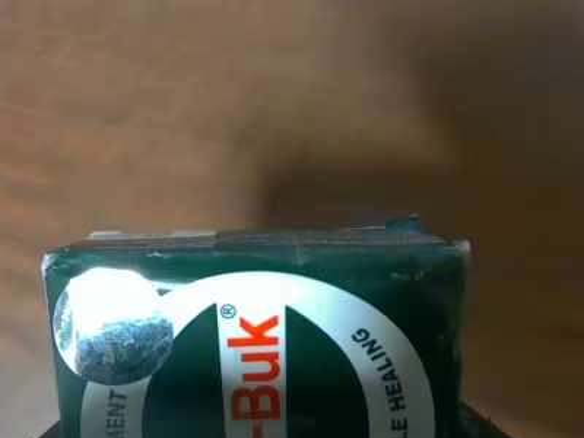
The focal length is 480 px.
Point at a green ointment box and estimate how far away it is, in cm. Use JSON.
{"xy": [256, 351], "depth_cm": 6.8}
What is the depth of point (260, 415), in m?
0.07
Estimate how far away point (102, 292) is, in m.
0.07
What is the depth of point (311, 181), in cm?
16.8
